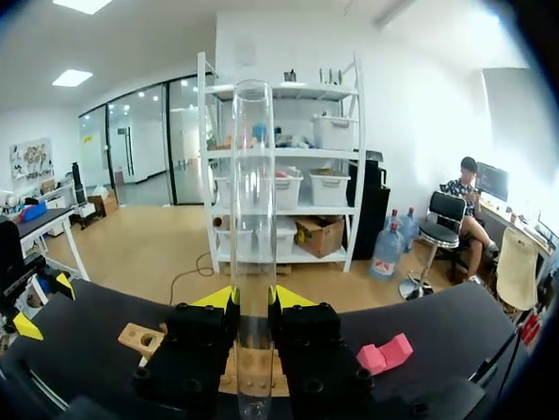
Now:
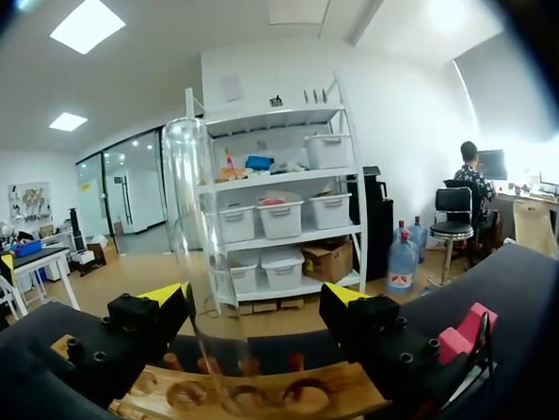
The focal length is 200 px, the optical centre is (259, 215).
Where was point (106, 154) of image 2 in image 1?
[111, 106]
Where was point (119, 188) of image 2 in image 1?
[121, 139]
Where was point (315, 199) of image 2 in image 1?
[315, 176]
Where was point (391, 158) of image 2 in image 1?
[396, 149]
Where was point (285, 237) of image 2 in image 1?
[281, 209]
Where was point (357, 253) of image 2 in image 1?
[347, 233]
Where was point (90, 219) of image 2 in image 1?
[92, 170]
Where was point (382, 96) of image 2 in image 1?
[400, 85]
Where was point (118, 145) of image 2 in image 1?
[123, 97]
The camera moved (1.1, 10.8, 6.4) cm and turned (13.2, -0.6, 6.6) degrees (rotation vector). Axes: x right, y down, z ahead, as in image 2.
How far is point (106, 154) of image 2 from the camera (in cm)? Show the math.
Same point in image 1: (111, 106)
Lens distortion: too large to triangulate
Estimated depth ≈ 324.8 cm
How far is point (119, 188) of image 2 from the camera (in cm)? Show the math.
Same point in image 1: (121, 139)
Lens distortion: too large to triangulate
Estimated depth ≈ 340.7 cm
